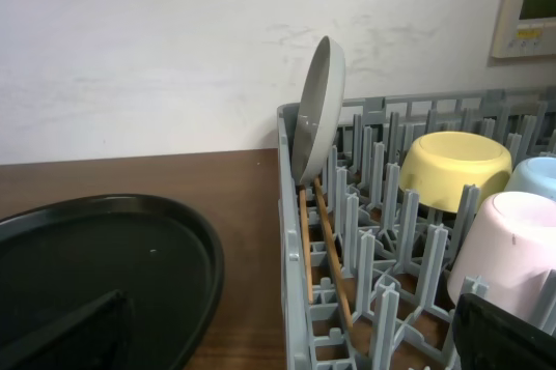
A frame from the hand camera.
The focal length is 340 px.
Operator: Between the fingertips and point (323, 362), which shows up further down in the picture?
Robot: In the picture, point (323, 362) appears further down.
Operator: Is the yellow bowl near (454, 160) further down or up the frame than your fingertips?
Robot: The yellow bowl near (454, 160) is further up in the frame.
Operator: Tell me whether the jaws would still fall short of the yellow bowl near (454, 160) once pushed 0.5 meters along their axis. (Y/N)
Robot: N
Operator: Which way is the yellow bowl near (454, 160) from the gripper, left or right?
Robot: I'm going with right.
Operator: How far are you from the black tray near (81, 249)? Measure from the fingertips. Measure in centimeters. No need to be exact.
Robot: The fingertips are 39 centimeters from the black tray near (81, 249).
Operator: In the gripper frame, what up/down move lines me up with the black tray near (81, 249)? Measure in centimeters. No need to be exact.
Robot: The TCP, moving up or down in the gripper's own frame to center on the black tray near (81, 249), needs to go 16 centimeters down.
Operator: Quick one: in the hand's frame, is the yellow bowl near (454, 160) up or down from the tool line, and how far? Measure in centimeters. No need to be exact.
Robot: The up/down offset of the yellow bowl near (454, 160) from the tool axis, in gripper coordinates, is 4 centimeters down.
